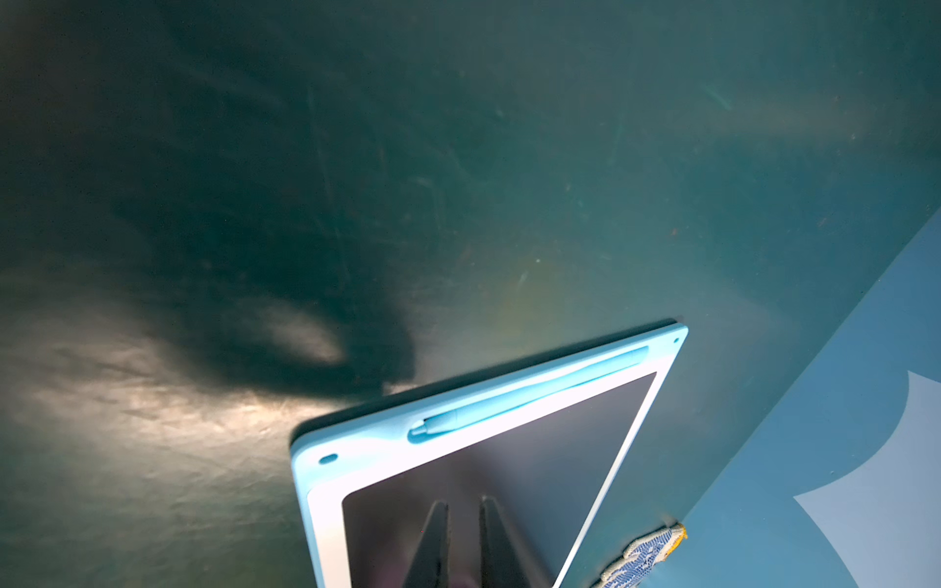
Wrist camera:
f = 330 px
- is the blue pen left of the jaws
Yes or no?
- no
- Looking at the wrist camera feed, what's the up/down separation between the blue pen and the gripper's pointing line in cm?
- up by 0.2 cm
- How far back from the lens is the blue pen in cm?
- about 12.8 cm
